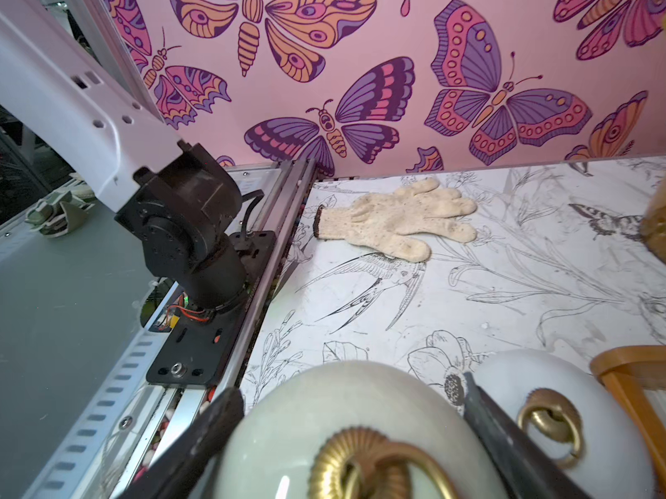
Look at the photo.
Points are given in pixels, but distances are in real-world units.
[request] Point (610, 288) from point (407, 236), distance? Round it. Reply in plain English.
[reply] My estimate is 21 cm.
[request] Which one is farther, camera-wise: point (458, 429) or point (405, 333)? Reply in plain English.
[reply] That would be point (405, 333).
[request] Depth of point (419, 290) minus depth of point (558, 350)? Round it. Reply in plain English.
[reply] 7 cm, approximately.
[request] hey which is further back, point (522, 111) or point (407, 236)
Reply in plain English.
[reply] Probably point (522, 111).
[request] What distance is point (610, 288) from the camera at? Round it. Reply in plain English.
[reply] Estimated at 25 cm.
